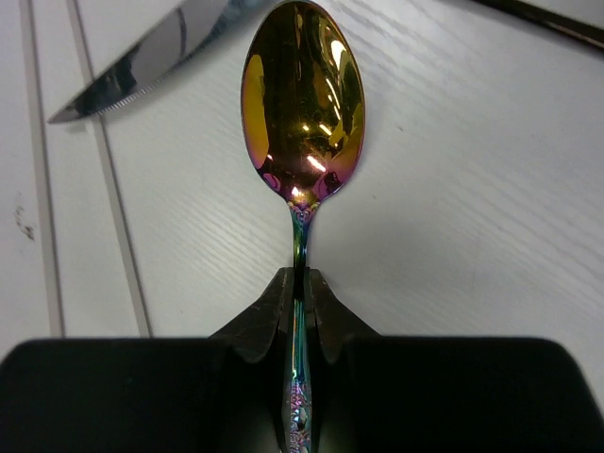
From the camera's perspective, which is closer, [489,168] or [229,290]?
[489,168]

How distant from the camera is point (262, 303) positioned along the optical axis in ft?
0.338

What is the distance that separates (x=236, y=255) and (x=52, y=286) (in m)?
0.095

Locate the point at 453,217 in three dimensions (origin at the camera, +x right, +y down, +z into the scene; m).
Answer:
(0.057, -0.003, 0.136)

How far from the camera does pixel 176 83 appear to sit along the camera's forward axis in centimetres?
14.4

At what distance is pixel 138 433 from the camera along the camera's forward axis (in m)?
0.029

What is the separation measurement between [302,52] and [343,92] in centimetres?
1.8

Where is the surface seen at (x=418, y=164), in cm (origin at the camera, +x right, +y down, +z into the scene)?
(4.3, -2.2, 13.4)

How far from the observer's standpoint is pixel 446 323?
0.475 feet

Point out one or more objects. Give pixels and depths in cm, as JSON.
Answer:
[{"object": "spoon", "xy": [303, 94], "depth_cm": 11.9}, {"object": "table", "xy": [473, 189], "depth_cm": 13.3}]

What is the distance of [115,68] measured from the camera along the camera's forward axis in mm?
140

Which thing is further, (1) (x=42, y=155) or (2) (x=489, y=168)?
(1) (x=42, y=155)

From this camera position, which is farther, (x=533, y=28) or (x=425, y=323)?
(x=425, y=323)

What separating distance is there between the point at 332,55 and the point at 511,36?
0.060 meters

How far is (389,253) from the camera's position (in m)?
0.143

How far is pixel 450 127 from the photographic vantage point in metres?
0.130

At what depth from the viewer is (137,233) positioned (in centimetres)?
16.1

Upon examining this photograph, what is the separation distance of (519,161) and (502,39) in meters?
0.041
